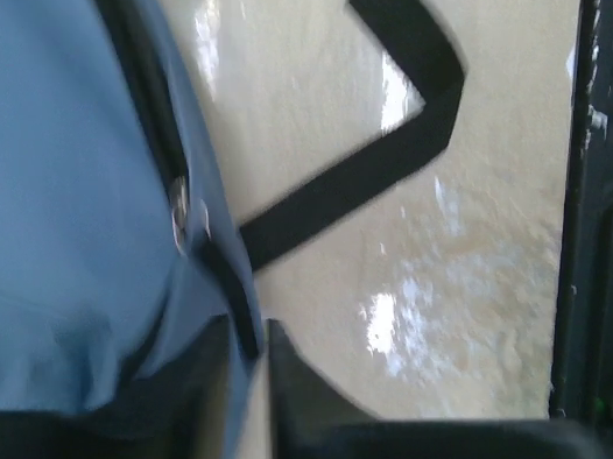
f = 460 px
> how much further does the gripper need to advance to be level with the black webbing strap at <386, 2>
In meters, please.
Around 0.144 m.
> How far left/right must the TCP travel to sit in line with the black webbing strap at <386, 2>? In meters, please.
0.061 m to the right.
